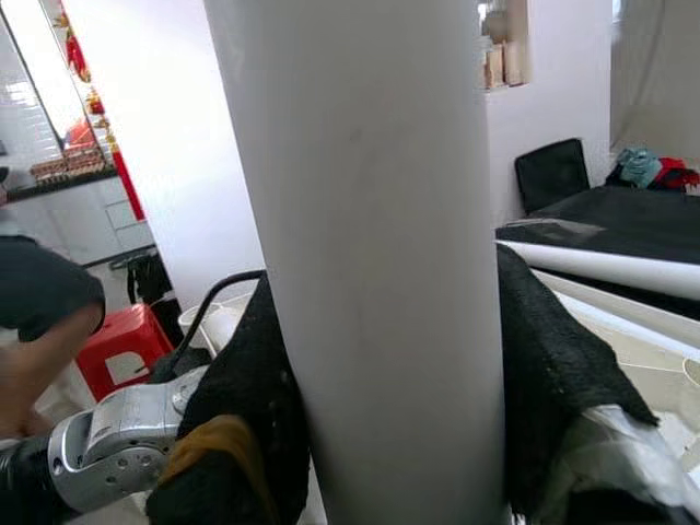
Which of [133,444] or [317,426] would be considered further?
[133,444]

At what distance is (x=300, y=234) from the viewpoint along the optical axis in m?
0.06

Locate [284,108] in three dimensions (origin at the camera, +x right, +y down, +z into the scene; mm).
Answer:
(-8, -18, 54)

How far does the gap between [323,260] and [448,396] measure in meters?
0.02

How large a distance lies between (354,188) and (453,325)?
0.069 ft

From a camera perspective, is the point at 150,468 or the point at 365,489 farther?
the point at 150,468

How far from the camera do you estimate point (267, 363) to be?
6.3cm

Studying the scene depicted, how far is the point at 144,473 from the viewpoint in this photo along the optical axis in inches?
10.22

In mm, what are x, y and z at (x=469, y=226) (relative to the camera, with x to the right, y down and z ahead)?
(16, -4, 56)

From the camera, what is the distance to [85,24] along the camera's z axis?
3.146ft

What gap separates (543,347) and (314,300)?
0.104 feet

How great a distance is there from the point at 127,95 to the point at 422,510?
1.17 m

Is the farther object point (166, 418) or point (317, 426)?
point (166, 418)

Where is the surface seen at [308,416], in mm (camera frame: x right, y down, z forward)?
(-6, 22, 63)

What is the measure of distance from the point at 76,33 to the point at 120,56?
9.1cm

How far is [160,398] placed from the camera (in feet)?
0.88

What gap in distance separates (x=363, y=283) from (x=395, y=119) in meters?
0.02

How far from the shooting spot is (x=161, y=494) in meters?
0.06

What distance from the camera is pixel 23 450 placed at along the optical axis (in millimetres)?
266

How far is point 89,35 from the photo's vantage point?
3.171 feet

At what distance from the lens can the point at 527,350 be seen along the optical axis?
62mm
